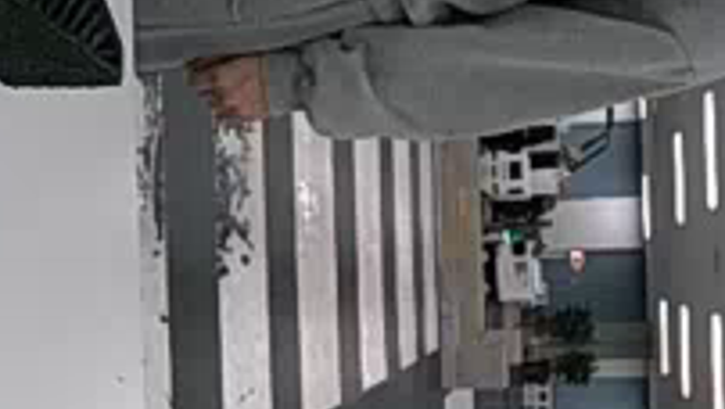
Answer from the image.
Compute the depth of the spot at (288, 80) in camera coordinates. In cm, please. Roughly is fine. Leave out the unit.
Answer: 84
camera distance: the spot at (389, 313) less than the spot at (375, 5)?
Answer: no
Tell me the distance from the camera to the spot at (292, 367). In cm, please. Roughly is fine. Leave out the unit.
Answer: 309
